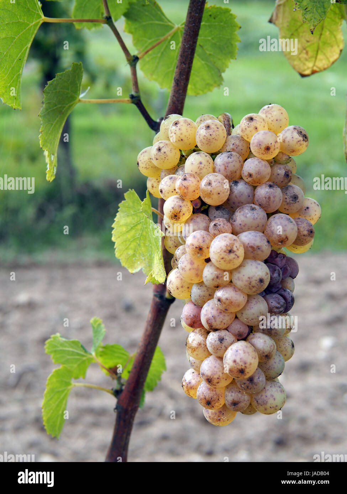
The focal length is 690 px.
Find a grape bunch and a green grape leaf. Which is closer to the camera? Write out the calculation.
Grape bunch: pixel (234, 250), depth ~ 33.0 cm
Green grape leaf: pixel (58, 111), depth ~ 41.5 cm
Depths: 33.0 < 41.5
Answer: grape bunch
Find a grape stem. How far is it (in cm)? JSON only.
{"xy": [73, 20], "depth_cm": 40.1}
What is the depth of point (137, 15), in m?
0.459
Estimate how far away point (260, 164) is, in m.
0.345
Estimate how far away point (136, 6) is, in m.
0.459
